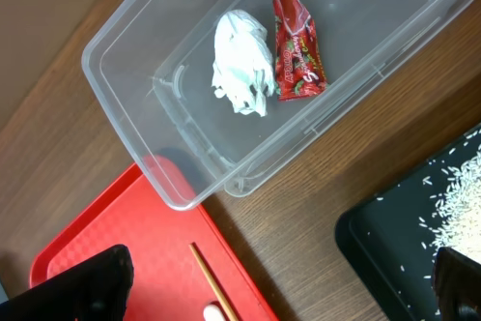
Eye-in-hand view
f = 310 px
Q1. How far away does the black tray sit from the point where this was shot? (in cm)
A1. about 30.5 centimeters

Q2. need width of the white tissue at (242, 59)
(in cm)
A2. about 6.2 centimeters

Q3. Looking at this picture, how long is the white tissue at (242, 59)? (in cm)
A3. about 10.4 centimeters

